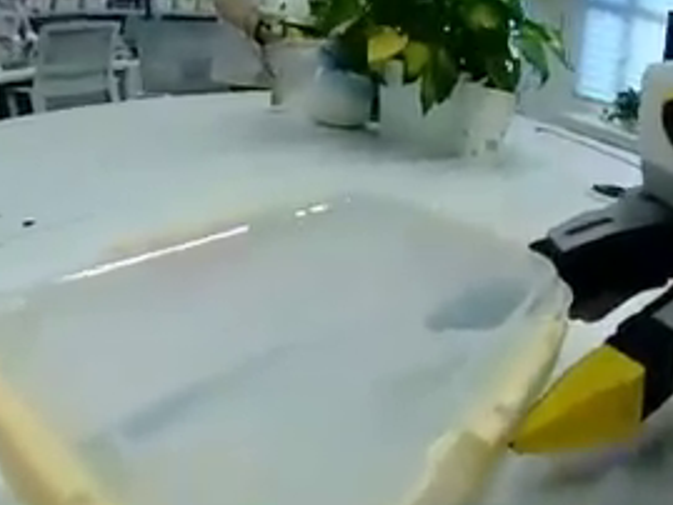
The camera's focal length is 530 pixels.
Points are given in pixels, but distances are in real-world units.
<question>How far off is point (511, 143) from point (143, 31)?</question>
<answer>2665 mm</answer>
<question>Point (601, 366) to point (561, 391), how far?</question>
<answer>About 16 mm.</answer>
<question>Point (6, 143) nearer to the lens than point (308, 118)?</question>
<answer>Yep.</answer>
